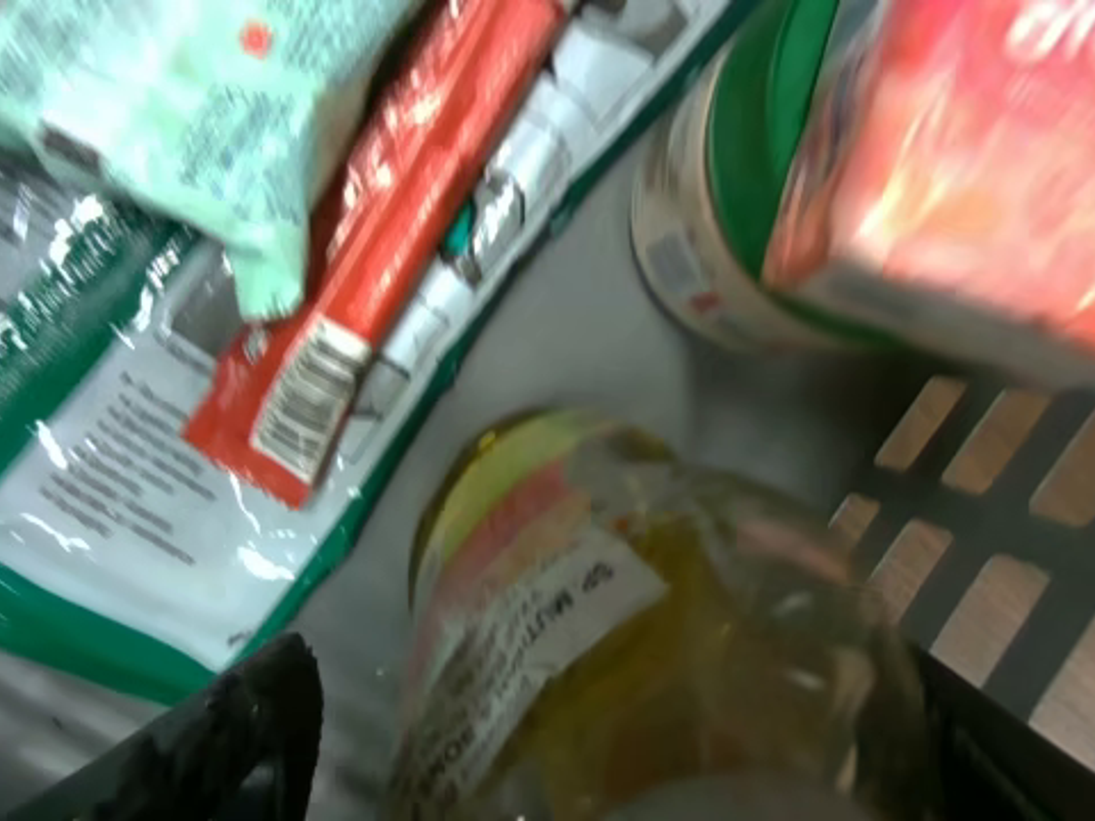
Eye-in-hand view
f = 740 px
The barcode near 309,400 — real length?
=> 3.2 cm
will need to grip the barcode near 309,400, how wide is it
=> 1.5 cm
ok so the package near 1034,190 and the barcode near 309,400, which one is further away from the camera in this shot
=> the barcode
